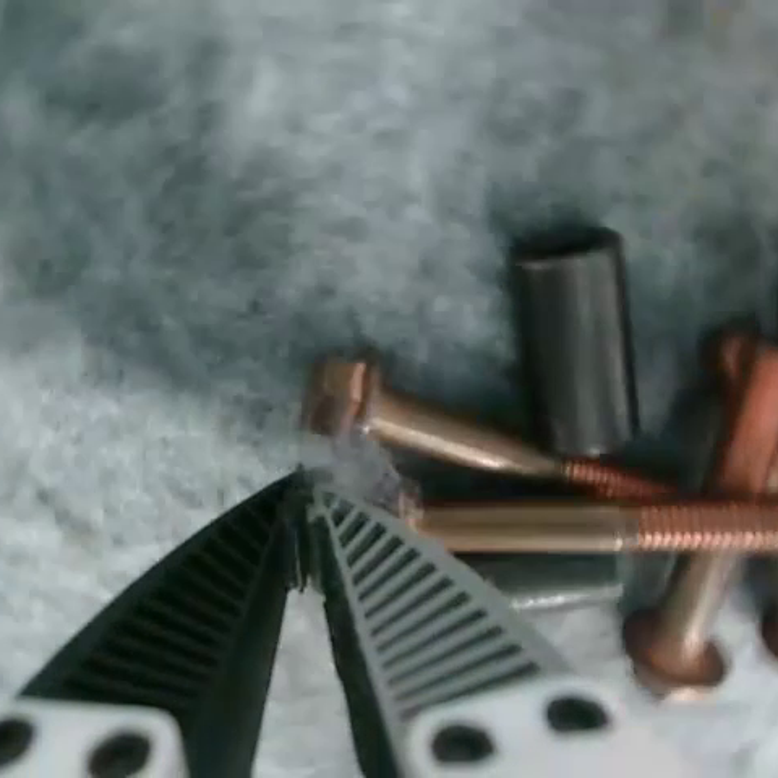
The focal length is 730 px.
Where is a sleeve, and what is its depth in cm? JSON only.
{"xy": [571, 336], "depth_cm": 11.8}
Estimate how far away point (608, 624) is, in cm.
14.7
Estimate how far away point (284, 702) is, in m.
0.156
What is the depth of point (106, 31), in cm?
10.6
